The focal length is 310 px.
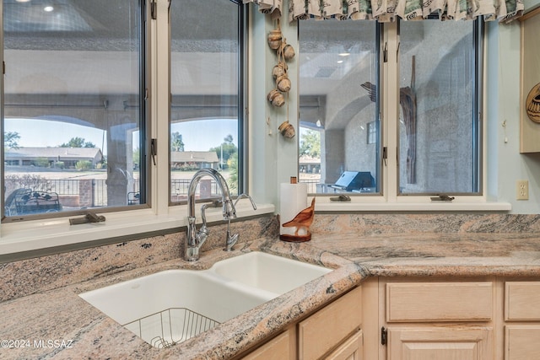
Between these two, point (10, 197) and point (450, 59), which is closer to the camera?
point (10, 197)

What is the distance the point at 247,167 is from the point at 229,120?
0.28 m

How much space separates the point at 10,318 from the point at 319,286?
0.82m

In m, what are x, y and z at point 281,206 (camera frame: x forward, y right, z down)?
(1.58, 0.06, 0.13)

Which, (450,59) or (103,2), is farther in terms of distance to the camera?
(450,59)

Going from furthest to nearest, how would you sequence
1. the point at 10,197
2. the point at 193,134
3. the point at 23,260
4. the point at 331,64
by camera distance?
1. the point at 331,64
2. the point at 193,134
3. the point at 10,197
4. the point at 23,260

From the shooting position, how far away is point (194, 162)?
5.19 feet

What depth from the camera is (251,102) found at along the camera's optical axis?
181cm

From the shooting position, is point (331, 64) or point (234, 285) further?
point (331, 64)

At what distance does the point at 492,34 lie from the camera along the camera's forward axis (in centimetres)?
185

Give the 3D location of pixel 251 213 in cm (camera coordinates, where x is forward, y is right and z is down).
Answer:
(159, -10, 17)

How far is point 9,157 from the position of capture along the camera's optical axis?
107 cm

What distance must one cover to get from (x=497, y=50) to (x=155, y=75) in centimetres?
190

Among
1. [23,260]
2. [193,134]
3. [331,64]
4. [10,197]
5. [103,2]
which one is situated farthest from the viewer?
[331,64]

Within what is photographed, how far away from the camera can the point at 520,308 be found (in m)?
1.18

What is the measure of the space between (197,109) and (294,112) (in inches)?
22.3

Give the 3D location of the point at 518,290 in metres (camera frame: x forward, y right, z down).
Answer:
(1.17, 0.93, 0.42)

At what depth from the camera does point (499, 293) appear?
3.87 feet

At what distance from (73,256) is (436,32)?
2.26 meters

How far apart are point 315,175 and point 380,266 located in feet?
2.78

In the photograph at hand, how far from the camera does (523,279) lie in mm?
1176

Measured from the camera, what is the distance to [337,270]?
44.6 inches

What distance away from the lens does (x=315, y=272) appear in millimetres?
1213
